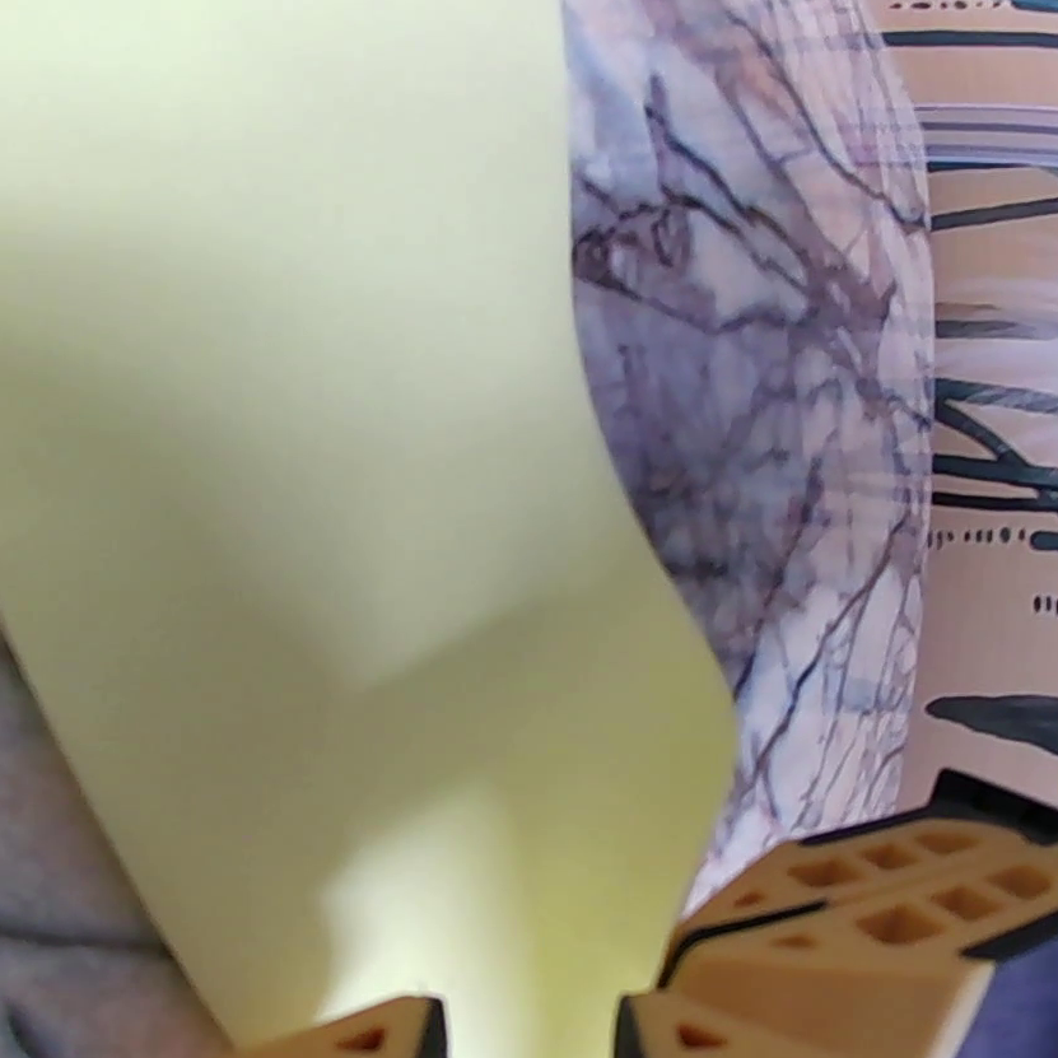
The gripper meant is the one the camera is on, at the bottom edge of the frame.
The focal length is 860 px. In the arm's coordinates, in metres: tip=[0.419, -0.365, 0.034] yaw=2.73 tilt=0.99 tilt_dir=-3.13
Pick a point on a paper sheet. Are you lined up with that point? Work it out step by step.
Paper sheet: at (380, 688)
Going straight down, the gripper lands at: (356, 946)
Offset right in the image ≈ 0.006 m
Offset up in the image ≈ 0.034 m
Image right, in the arm's axes = (cos(yaw), sin(yaw)) = (cos(2.73), sin(2.73)) = (-0.916, 0.400)
Image up, in the arm's axes = (-sin(yaw), cos(yaw)) = (-0.400, -0.916)
Move = offset right · image right + offset up · image up = 0.006 · (-0.916, 0.400) + 0.034 · (-0.400, -0.916) = (-0.019, -0.029) m
Goal = tip + move = (0.419, -0.365) + (-0.019, -0.029) = (0.400, -0.394) m
Distance to move = √((-0.019)² + (-0.029)²) = 0.035 m
Lined up (within 0.02 m)? 0.035 ≥ 0.02, so no
